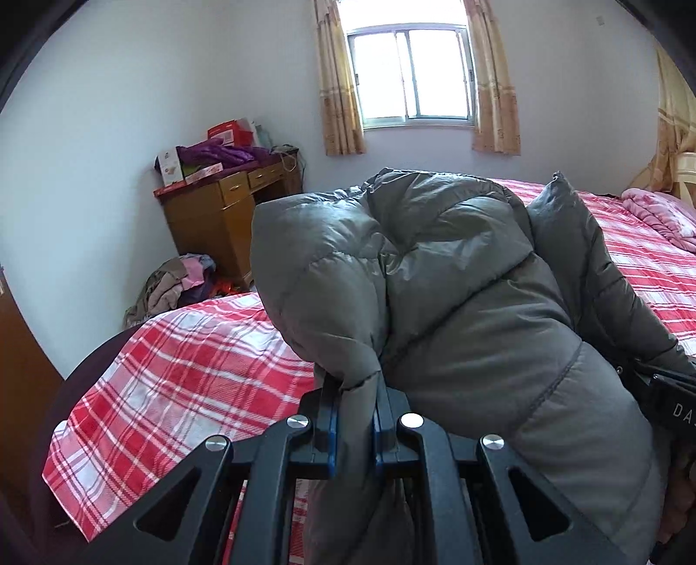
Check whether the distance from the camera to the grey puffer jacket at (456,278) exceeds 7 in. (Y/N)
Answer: N
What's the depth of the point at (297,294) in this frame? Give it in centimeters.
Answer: 12.1 cm
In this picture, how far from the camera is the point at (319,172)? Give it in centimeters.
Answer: 224.3 cm
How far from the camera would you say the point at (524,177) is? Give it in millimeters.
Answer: 1741 mm
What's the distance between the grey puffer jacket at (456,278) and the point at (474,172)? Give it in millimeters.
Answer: 2275 mm
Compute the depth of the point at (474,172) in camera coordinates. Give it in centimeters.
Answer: 189.0 cm
